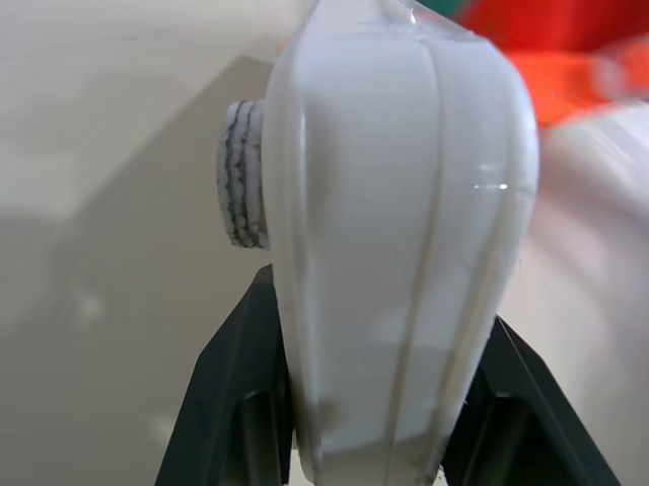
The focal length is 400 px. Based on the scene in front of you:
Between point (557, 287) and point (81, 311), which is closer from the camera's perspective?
point (81, 311)

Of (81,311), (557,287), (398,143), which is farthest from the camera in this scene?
(557,287)

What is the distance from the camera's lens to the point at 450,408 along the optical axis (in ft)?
0.199

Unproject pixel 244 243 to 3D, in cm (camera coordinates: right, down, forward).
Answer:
(-1.3, 0.0, 6.5)

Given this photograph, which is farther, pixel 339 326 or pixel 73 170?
pixel 73 170

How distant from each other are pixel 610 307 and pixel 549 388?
0.198 metres

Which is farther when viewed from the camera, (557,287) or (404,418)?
(557,287)

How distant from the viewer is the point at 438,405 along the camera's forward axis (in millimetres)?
60

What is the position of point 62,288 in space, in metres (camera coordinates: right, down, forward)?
(-0.085, 0.014, 0.130)

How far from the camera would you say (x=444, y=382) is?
0.059m

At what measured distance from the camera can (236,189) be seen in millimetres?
63

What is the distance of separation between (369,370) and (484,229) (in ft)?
0.085

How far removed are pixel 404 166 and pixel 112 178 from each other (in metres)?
0.137

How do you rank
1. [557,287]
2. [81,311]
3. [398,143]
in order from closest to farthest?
[398,143] < [81,311] < [557,287]

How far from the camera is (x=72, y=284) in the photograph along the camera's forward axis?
13.1 centimetres

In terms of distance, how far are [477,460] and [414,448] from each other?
0.40 inches

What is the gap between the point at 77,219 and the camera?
14.3 cm

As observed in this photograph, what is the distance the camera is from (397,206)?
5.5cm

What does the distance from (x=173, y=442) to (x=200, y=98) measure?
173mm

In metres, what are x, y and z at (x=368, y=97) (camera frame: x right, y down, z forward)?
(0.006, -0.021, 0.056)

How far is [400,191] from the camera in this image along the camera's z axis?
2.17 inches

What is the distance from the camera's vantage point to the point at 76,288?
0.131 m
